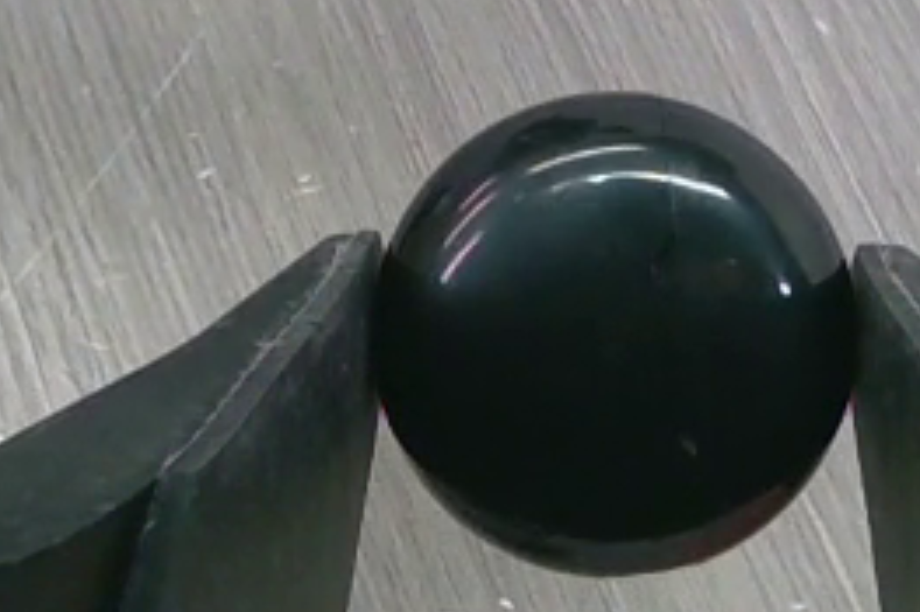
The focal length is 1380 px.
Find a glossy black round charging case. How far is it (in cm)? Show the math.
Position in the image: (613, 347)
Edges: (376, 335), (855, 335)
Span in the image = 855 - 376 = 479 px
Physical span ~ 4.7 cm
Depth = focal length * physical span / span in the image = 1380 * 4.7 / 479 = 13.5 cm
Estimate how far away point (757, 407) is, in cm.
13.2
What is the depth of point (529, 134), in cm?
13.7
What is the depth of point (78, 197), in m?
0.303
